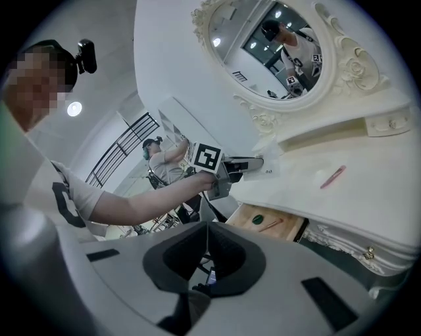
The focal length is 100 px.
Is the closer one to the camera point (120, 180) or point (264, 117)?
point (264, 117)

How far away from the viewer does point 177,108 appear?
3.620 ft

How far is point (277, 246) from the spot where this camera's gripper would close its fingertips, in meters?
0.08

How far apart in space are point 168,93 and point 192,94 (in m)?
0.62

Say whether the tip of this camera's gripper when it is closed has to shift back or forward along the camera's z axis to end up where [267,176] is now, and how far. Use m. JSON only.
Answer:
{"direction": "forward", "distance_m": 0.160}

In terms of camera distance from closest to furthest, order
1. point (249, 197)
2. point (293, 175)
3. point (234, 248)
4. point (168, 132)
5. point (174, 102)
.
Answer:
1. point (234, 248)
2. point (293, 175)
3. point (249, 197)
4. point (174, 102)
5. point (168, 132)

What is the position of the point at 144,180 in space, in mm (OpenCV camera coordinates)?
(-2656, 342, 3693)

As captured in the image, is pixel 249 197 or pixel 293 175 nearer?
pixel 293 175

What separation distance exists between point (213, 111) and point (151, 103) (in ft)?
7.08

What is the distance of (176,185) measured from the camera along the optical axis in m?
0.26

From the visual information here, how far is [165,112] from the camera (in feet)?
3.54

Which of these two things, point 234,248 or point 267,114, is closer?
point 234,248

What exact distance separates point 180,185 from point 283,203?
0.31 meters

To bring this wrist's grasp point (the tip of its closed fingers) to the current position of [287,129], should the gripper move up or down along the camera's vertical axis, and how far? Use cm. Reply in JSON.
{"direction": "up", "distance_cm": 27.5}

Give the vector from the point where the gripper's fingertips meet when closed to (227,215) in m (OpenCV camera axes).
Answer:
(0.242, 0.493, 1.082)

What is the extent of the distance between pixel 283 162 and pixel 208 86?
28.63 inches

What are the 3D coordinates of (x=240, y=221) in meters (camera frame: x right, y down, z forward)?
(0.173, 0.271, 0.496)

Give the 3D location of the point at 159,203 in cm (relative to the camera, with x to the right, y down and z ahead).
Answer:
(-13.4, 8.5, 25.3)

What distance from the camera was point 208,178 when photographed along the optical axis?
258 mm

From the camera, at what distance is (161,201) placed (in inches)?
9.98

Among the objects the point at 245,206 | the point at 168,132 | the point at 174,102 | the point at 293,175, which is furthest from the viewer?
the point at 168,132

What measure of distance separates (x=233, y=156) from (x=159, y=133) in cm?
292.9

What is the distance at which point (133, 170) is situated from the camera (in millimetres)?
2973

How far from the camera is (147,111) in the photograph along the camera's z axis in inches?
120.87

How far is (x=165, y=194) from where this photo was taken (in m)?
0.26

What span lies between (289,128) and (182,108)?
119.5 cm

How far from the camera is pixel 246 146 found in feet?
2.81
